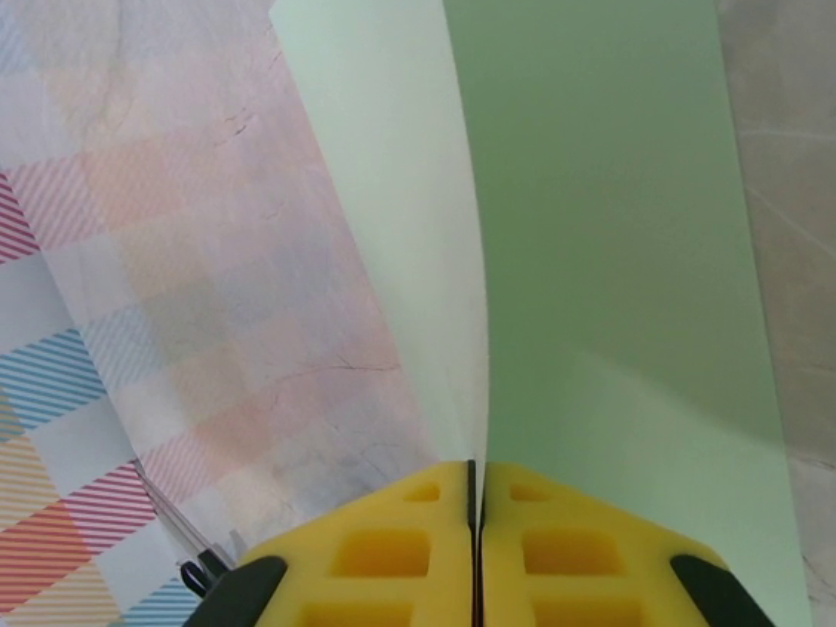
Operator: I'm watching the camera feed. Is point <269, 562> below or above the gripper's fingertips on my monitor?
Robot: Below
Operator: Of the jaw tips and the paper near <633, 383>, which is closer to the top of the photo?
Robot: The paper near <633, 383>
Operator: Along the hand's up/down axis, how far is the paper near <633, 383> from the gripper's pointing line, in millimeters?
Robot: 8 mm up
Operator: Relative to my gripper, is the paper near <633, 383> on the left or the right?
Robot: Right
